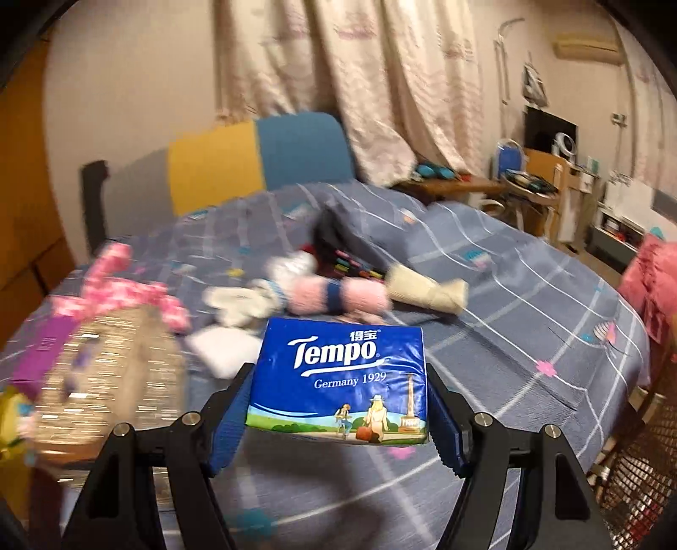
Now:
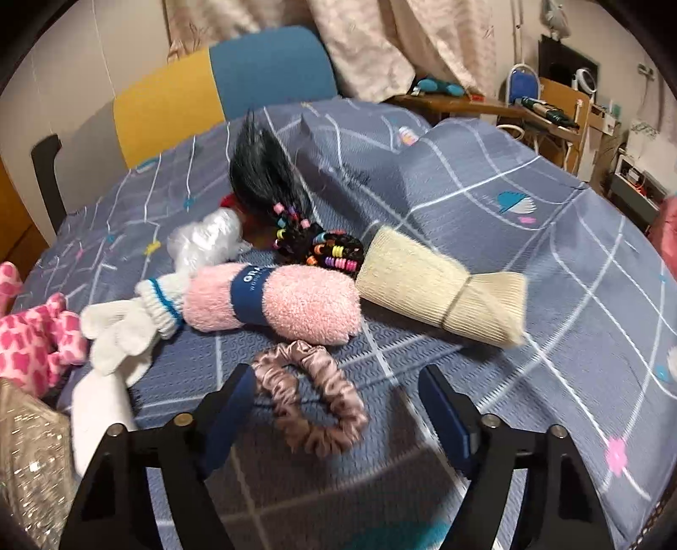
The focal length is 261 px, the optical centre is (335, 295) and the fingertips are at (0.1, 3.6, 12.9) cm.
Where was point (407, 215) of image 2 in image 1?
[406, 264]
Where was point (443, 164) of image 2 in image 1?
[430, 236]
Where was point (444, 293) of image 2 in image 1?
[427, 291]
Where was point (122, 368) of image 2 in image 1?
[241, 326]
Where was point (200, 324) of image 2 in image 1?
[298, 306]
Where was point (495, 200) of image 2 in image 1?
[462, 256]
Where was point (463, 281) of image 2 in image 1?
[435, 286]
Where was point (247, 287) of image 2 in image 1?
[331, 284]
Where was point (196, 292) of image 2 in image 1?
[298, 287]
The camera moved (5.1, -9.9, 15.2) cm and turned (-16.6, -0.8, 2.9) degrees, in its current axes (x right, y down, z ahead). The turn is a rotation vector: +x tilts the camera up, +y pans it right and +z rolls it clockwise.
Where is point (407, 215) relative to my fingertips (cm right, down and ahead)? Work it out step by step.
Match in image 1: (406, 264)
Lens distortion: small
With the camera's turn undone = (406, 264) rotated by (16.6, 0.8, -2.9) degrees = (412, 178)
Parallax in y = 178 - 215 = -37 px
Pixels from centre = 178 - 295 = -117 px
Depth = (focal length × move down - pixels from centre × move ahead) / parallax = (261 × (-9.9) - (-117) × 15.2) / (-37) = (-2583.9 - (-1778.4)) / (-37) = -805.5 / (-37) = 21.8 cm
Right of the camera ≈ 6.4 cm
Down from the camera ≈ -7.2 cm
Offset = (right, down, depth) - fingertips = (6.4, -7.2, 21.8) - (0.1, 3.6, 12.9) = (6.3, -10.8, 8.9) cm
Between the fingers? no
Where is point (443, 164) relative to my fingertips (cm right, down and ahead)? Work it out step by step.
Match in image 1: (430, 236)
Lens distortion: too large to triangulate
Depth ≈ 25.7 cm
Right of the camera ≈ 12.5 cm
Down from the camera ≈ -15.3 cm
Offset = (right, down, depth) - fingertips = (12.5, -15.3, 25.7) - (0.1, 3.6, 12.9) = (12.4, -18.9, 12.8) cm
Between the fingers? no
